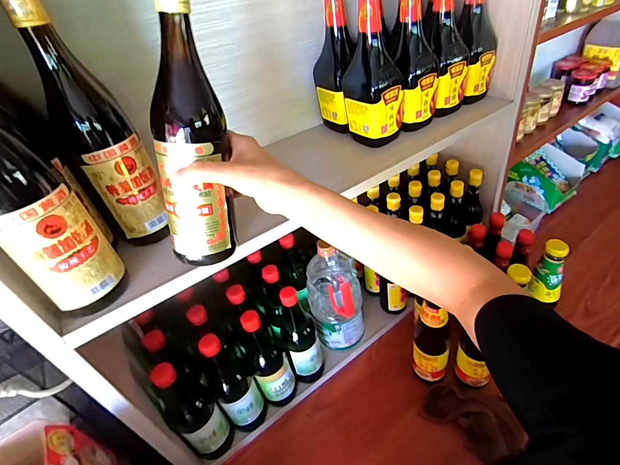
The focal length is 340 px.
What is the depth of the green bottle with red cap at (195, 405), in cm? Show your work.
Opposite edges: (151, 369), (227, 450)
True span ≈ 18.8 cm
Span in the image = √((227 - 151)² + (450 - 369)²) = 111 px
Depth = focal length · true span / span in the image = 340 · 18.8 / 111 = 57.6 cm
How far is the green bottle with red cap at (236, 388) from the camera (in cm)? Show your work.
Opposite edges: (200, 338), (259, 426)
True span ≈ 19.0 cm
Span in the image = √((259 - 200)² + (426 - 338)²) = 106 px
Depth = focal length · true span / span in the image = 340 · 19.0 / 106 = 60.9 cm
